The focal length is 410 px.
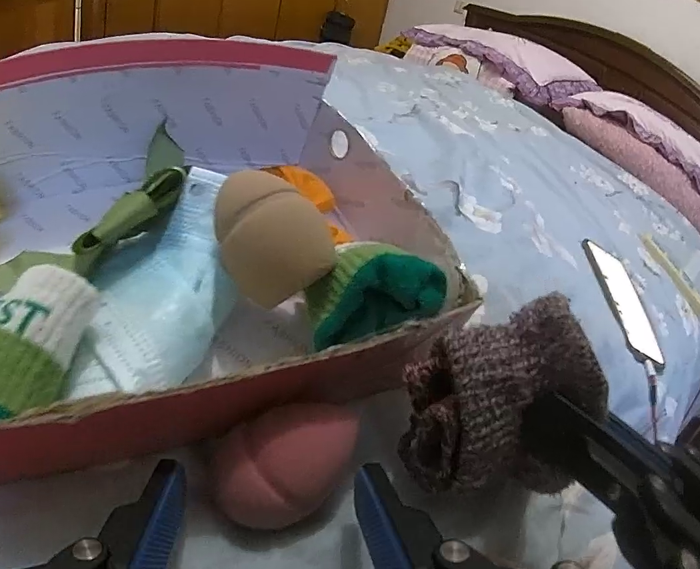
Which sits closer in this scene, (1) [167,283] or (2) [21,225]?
(1) [167,283]

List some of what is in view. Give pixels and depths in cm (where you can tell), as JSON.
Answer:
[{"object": "pink cardboard box", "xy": [31, 444], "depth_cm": 7.6}, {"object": "maroon knitted sock", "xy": [491, 397], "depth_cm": 11.2}, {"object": "lit phone", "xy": [625, 304]}]

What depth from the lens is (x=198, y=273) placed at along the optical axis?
0.140 m

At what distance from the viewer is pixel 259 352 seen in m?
0.160

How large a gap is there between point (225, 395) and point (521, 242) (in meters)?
0.286

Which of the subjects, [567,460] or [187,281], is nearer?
[567,460]

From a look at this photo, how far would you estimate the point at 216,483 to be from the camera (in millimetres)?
110

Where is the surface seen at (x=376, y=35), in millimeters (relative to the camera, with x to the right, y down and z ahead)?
(304, -1962, 2780)

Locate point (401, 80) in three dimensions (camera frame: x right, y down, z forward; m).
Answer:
(0.149, -0.517, 0.940)

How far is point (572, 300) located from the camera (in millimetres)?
291

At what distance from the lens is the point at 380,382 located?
0.514 feet

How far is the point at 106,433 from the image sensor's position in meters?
0.090

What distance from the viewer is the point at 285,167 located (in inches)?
8.51

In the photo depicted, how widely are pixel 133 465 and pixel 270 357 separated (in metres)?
0.069

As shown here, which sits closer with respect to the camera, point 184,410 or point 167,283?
point 184,410

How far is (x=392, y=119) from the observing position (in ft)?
1.722

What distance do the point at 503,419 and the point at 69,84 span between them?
0.232 m

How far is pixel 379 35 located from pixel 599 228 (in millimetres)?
2950
